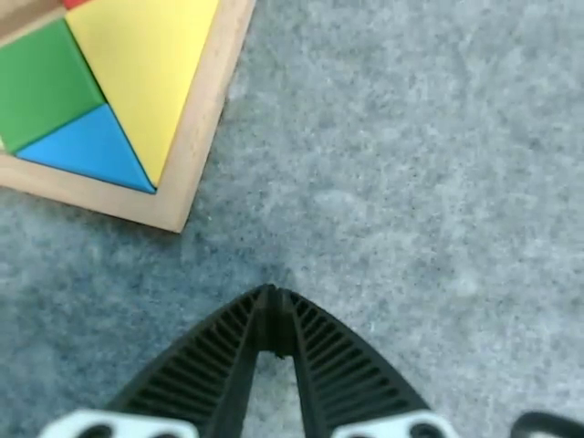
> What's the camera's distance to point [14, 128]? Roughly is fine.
5 inches
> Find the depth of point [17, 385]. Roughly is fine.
5 inches
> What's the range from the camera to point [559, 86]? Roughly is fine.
6 inches
